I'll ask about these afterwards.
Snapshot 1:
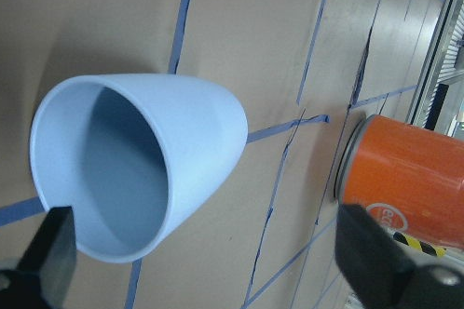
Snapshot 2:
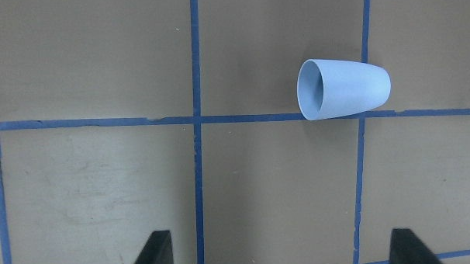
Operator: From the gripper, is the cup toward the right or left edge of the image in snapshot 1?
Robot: Left
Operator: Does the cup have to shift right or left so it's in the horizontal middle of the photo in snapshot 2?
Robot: Left
